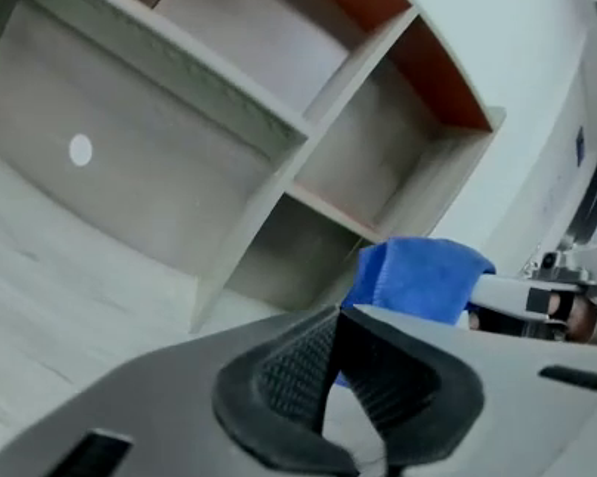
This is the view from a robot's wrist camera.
### Along the optical axis, what's the offset from point (288, 278) to point (472, 223)? Give it in cm.
Point (472, 223) is farther by 9.0 cm.

### How far away from the viewer does point (181, 158) sit? Give it in cm.
It's about 33.1 cm away.

### which of point (535, 294) and point (377, 203) does the camera see from farther away
Point (377, 203) is farther.

### Estimate how far from the lens point (328, 169) is. Give it in cm.
That's 39.0 cm.

